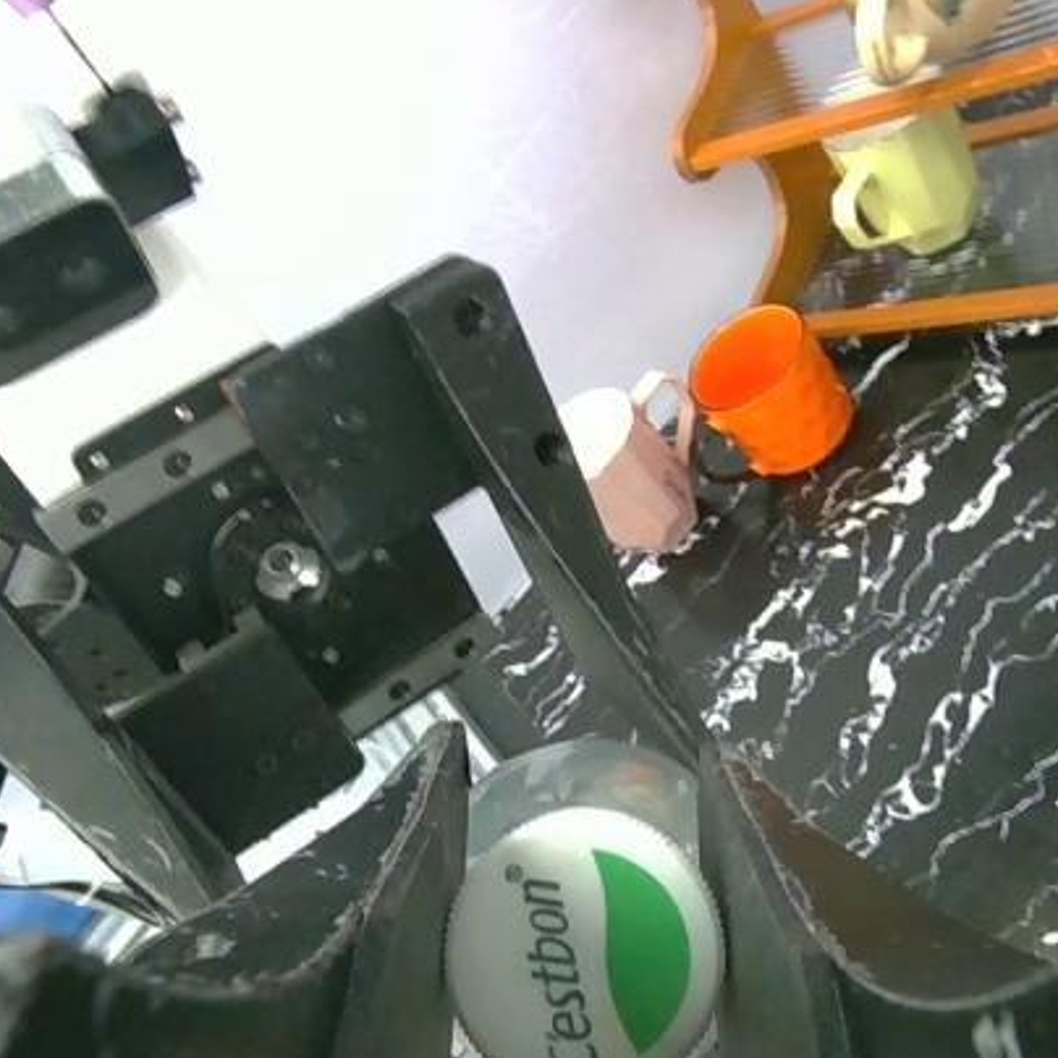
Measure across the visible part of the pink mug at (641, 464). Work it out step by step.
Actual size ≈ 12.0 cm
Endpoints: (619, 390), (667, 547)
Size in the image = √((667 − 619)² + (547 − 390)²) = 164 px
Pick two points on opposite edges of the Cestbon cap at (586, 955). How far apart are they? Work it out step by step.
Actual size ≈ 3.0 cm
Endpoints: (462, 1018), (708, 895)
Size in the image = √((708 − 462)² + (1018 − 895)²) = 275 px
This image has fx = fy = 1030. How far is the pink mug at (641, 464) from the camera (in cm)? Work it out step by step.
Depth = focal length × actual size / size in the image = 1030 × 12.0 / 164 = 75.4 cm
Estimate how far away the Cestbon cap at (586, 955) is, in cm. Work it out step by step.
Depth = focal length × actual size / size in the image = 1030 × 3.0 / 275 = 11.2 cm
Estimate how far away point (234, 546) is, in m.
0.233
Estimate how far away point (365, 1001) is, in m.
0.076
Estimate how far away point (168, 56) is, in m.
0.614
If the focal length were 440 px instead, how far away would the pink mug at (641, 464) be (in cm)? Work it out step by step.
Depth = focal length × actual size / size in the image = 440 × 12.0 / 164 = 32.2 cm
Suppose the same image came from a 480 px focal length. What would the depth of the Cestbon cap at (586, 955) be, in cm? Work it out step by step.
Depth = focal length × actual size / size in the image = 480 × 3.0 / 275 = 5.2 cm
